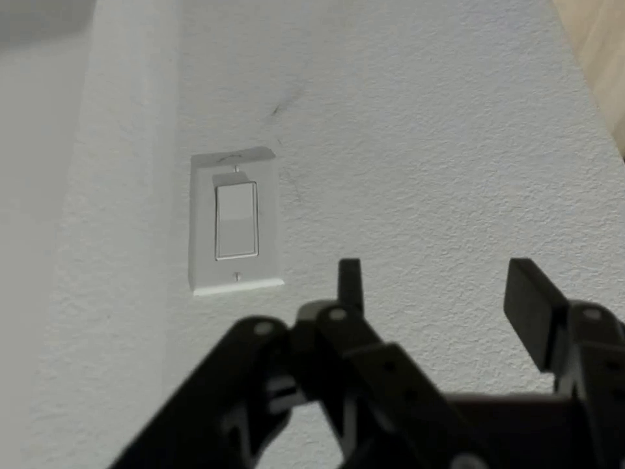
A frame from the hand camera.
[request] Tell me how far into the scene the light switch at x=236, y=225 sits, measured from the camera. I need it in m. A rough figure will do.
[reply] 0.38 metres.
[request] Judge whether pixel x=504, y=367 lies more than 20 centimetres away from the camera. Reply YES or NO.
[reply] YES.
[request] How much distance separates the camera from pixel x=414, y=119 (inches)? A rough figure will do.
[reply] 16 inches.
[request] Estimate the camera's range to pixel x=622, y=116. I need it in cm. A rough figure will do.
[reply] 233 centimetres.
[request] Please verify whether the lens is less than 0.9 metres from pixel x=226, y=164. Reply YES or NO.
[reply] YES.
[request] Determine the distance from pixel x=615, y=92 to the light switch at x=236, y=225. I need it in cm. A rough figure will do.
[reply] 242 centimetres.
